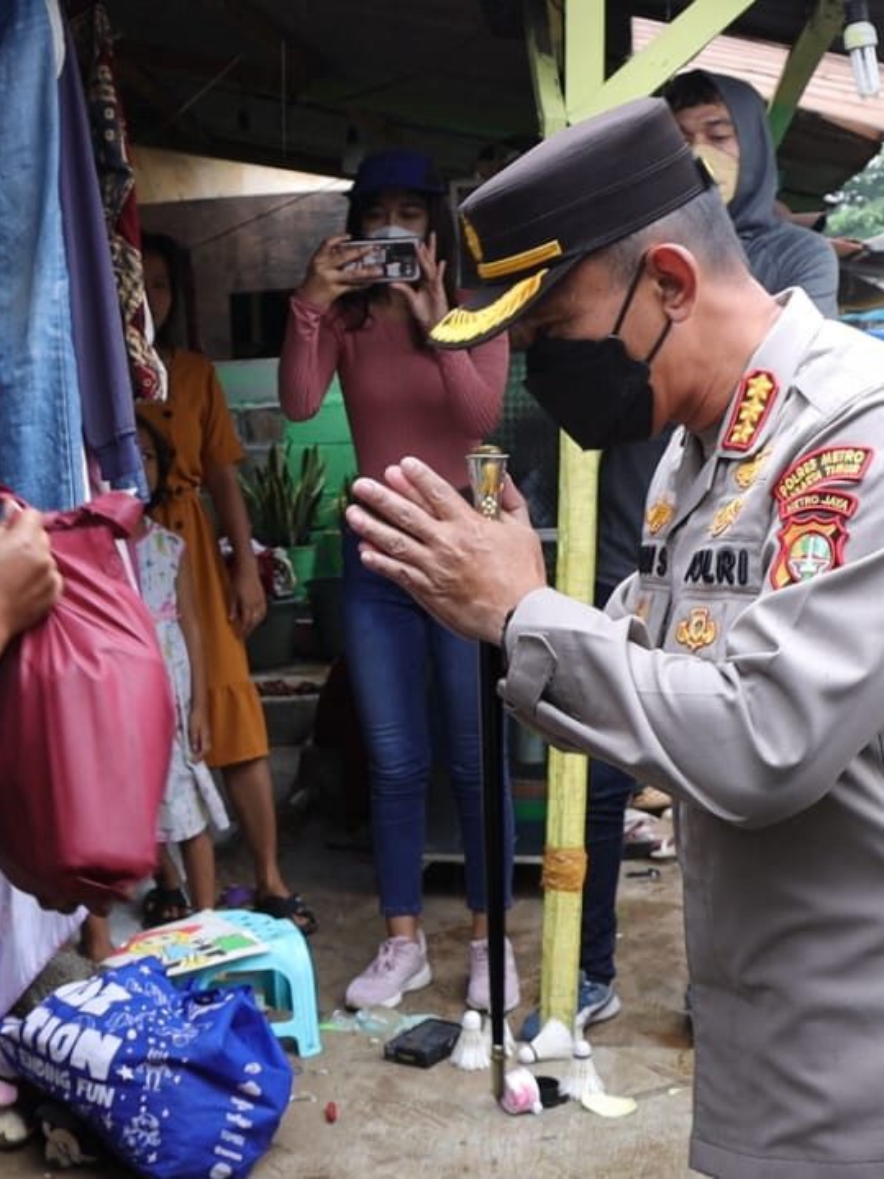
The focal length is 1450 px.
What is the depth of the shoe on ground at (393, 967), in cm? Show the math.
Edge pixels: (344, 1005), (427, 945)
Actual size ≈ 30.4 cm
Size in pixels = sqrt((427 - 344)^2 + (1005 - 945)^2) = 102 px
Distance = focal length * actual size / size in pixels = 1450 * 30.4 / 102 = 432.2 cm
